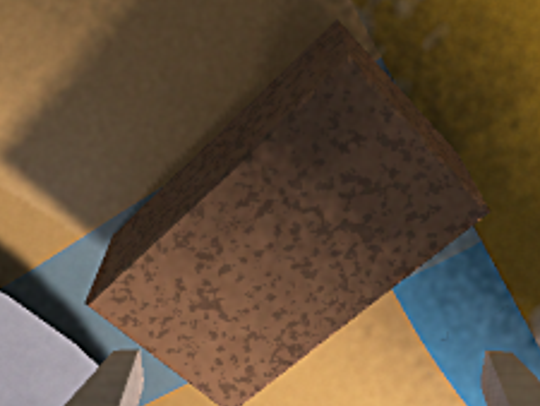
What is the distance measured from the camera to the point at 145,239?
0.173 meters

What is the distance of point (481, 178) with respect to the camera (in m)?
0.199

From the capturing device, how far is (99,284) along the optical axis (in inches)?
6.92

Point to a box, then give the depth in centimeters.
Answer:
(286, 224), 16.4 centimeters

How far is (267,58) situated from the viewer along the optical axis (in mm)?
185
